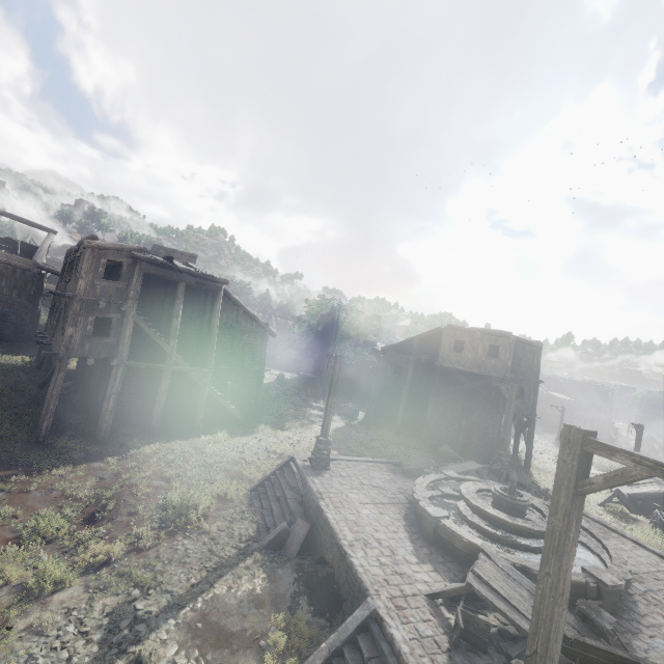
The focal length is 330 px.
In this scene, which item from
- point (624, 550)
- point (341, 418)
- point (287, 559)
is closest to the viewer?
point (287, 559)

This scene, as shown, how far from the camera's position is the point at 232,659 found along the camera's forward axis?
6934 millimetres

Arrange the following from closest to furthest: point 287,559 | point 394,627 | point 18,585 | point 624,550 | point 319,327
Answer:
point 394,627 → point 18,585 → point 287,559 → point 624,550 → point 319,327

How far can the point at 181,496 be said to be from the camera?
12562 mm

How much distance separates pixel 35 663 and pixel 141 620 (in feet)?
5.86

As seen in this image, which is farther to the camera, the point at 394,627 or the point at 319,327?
the point at 319,327

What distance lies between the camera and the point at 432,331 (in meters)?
27.5

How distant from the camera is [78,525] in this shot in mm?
11008

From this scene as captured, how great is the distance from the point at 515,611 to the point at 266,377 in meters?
34.5

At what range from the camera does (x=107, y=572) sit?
8555mm

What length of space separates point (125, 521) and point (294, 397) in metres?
21.7

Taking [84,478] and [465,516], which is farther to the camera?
[84,478]

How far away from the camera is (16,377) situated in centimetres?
2008

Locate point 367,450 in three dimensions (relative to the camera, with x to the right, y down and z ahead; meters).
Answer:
(2.46, 8.15, 22.78)

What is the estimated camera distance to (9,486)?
11.7m

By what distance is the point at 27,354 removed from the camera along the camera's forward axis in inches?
911

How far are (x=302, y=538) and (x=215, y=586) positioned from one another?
285 centimetres

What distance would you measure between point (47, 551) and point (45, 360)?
12.8 meters

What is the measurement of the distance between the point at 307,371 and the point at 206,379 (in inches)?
1540

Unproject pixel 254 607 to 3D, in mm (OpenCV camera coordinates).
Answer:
(-1933, 6890, 8305)

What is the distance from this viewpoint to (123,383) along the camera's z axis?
18.9 metres

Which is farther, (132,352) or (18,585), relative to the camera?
(132,352)

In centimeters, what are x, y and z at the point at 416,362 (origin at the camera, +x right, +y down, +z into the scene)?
(769, 278, 3019)
